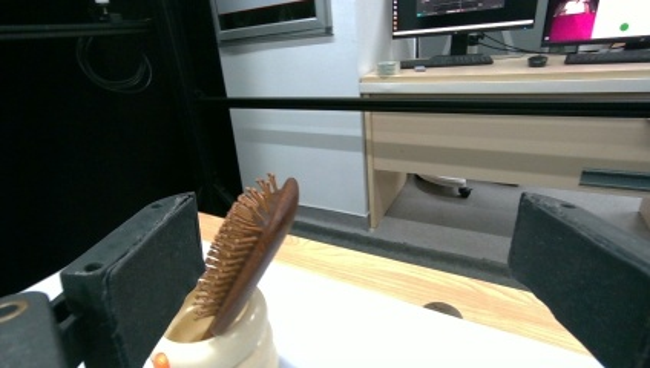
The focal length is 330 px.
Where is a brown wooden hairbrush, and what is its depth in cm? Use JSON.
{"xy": [258, 221], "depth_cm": 21.8}
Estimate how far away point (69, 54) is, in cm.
120.5
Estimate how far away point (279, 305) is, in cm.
41.8
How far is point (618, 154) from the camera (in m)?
1.08
